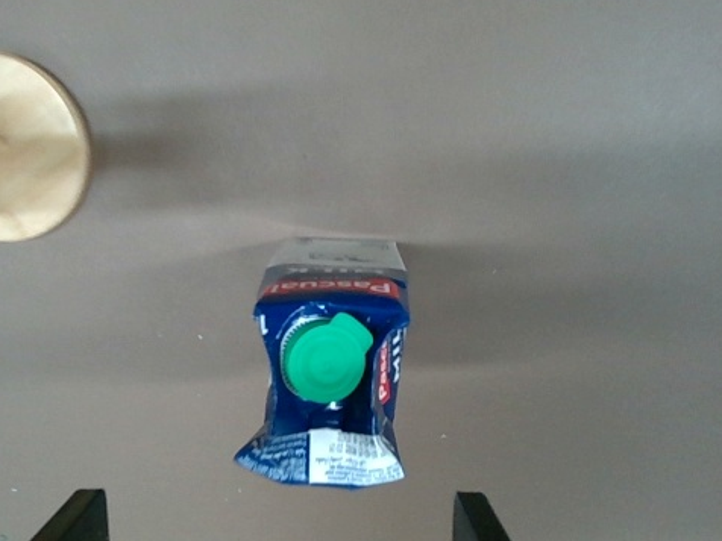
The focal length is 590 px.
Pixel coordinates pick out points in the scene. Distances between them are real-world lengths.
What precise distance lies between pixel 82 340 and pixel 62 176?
4.73 inches

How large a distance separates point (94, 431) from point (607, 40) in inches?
17.78

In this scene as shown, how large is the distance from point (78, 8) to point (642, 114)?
37.1cm

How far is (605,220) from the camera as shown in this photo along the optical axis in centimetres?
41.1

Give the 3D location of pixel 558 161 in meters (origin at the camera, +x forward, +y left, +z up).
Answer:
(0.403, -0.130, 0.072)

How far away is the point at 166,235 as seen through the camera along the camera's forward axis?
406mm

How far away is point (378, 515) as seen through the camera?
17.85 inches

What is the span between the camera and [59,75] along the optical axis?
15.06 inches

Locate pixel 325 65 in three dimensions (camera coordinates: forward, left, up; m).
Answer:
(0.387, 0.024, 0.132)

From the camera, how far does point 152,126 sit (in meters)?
0.39

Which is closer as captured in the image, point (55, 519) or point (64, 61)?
point (55, 519)

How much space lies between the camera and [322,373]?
219mm

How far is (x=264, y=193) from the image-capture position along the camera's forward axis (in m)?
0.40

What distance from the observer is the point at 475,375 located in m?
0.43

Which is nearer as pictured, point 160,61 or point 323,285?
point 323,285

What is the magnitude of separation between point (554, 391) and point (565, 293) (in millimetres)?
74

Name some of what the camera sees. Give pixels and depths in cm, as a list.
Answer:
- milk (328, 375): 21.9 cm

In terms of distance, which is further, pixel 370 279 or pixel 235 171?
pixel 235 171
